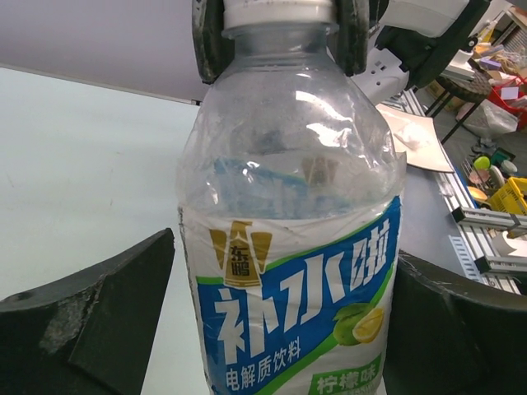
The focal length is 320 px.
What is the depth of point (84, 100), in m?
0.605
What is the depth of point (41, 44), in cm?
63.3
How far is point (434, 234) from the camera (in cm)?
67.5
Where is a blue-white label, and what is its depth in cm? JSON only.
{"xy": [288, 247], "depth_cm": 7.9}
